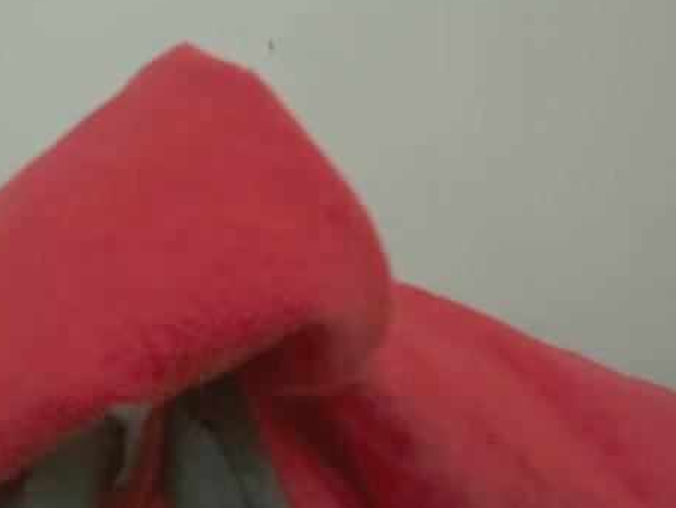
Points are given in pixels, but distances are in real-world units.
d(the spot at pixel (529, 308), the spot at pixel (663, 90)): 180 mm
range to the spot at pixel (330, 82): 540 mm
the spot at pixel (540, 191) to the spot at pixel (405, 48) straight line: 147 mm
